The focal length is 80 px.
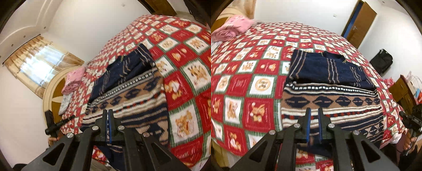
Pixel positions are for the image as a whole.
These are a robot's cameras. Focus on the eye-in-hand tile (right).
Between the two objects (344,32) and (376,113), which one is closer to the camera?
(376,113)

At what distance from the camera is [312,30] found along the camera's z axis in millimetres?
847

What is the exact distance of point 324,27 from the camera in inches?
71.37

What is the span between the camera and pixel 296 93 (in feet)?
0.78

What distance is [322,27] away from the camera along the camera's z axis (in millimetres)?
1784

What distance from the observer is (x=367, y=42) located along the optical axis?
6.600 feet

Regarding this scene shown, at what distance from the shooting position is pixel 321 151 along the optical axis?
16.3cm

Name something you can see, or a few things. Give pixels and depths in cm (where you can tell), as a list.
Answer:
- pink garment (233, 27)
- bed (244, 81)
- black bag (382, 61)
- brown door (360, 23)
- sweater (329, 105): 24.0 cm

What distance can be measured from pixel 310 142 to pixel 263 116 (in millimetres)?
138

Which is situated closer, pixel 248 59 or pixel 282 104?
pixel 282 104

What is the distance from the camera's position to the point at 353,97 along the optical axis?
0.29m

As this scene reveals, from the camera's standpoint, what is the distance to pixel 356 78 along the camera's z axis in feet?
1.15

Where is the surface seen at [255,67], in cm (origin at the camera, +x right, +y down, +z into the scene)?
(-23.5, -9.1, 25.2)

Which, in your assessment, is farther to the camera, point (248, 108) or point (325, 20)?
point (325, 20)

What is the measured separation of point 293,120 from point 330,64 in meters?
0.28

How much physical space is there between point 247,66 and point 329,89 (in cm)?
34.5

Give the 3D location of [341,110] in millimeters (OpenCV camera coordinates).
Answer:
(88, 66, 242)

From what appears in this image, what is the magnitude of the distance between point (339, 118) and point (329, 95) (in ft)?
0.27
